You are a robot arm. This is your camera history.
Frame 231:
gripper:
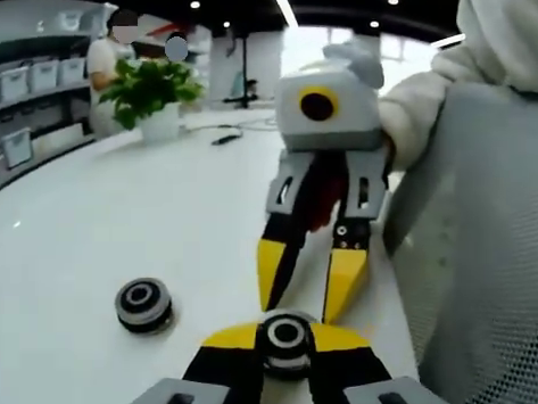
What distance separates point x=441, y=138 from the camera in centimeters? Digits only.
20.6

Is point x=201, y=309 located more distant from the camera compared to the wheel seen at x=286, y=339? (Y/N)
Y

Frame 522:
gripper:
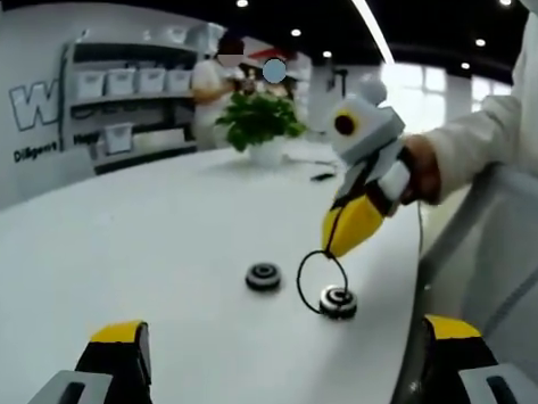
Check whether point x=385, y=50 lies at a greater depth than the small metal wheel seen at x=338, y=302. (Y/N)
Y

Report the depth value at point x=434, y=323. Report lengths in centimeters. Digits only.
8.0

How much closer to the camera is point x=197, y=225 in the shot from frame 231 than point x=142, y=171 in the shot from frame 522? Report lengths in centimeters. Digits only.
66.4

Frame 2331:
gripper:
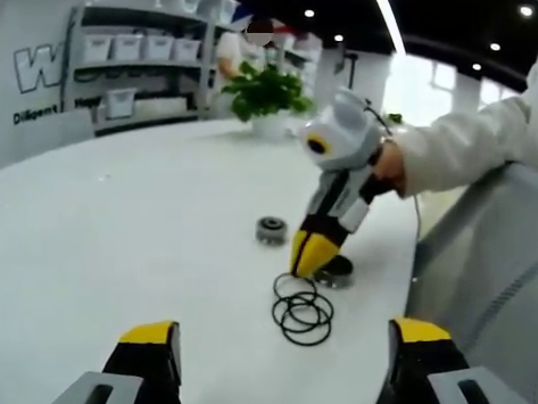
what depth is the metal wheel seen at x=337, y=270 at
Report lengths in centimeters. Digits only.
23.8

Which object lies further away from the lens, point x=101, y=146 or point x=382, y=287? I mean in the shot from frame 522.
point x=101, y=146

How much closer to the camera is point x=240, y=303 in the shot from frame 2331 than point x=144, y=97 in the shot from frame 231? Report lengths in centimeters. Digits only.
41.6

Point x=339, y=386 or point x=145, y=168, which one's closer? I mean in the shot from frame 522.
point x=339, y=386

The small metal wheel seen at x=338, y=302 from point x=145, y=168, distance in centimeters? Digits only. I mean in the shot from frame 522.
103.1

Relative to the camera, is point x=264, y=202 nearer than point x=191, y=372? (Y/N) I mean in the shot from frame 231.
N

